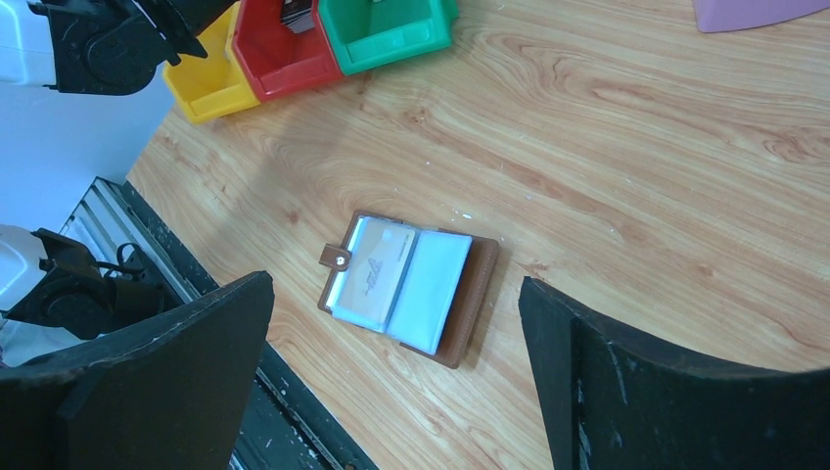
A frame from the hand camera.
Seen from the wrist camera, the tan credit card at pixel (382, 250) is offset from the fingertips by 2.1 cm left.
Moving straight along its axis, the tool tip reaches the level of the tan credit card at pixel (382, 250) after 15.0 cm.
